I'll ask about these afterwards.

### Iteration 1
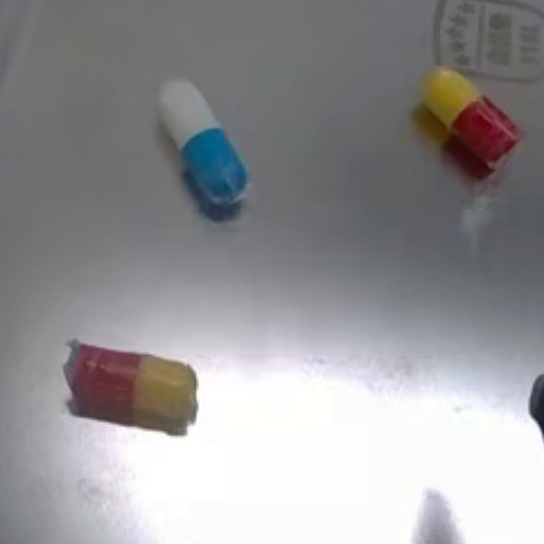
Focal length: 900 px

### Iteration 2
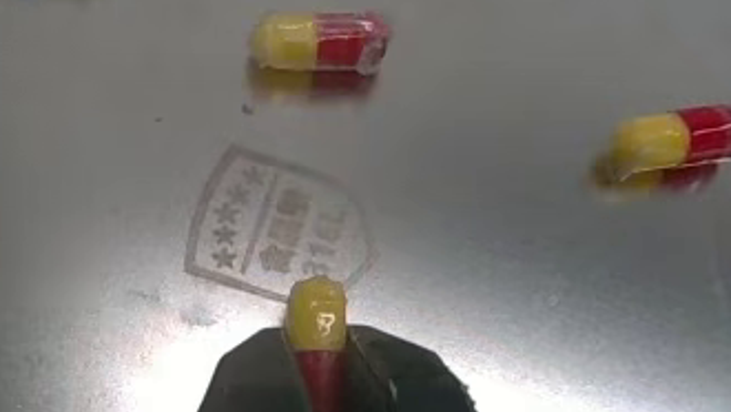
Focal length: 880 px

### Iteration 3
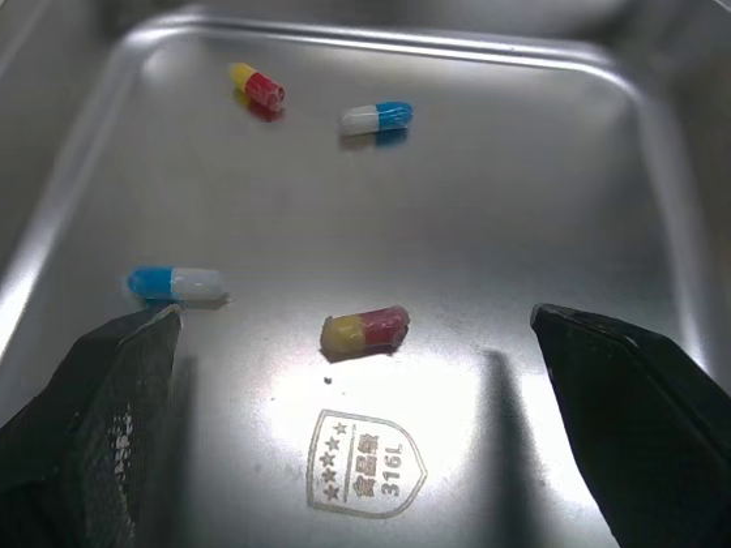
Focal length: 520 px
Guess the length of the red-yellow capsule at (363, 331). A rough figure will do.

2 centimeters.

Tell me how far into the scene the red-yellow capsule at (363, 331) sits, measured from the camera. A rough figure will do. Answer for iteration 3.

11 centimeters.

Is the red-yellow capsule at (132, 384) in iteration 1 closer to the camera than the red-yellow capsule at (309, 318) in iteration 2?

No.

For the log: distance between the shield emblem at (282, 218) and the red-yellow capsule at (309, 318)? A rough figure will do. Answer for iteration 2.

2 centimeters.

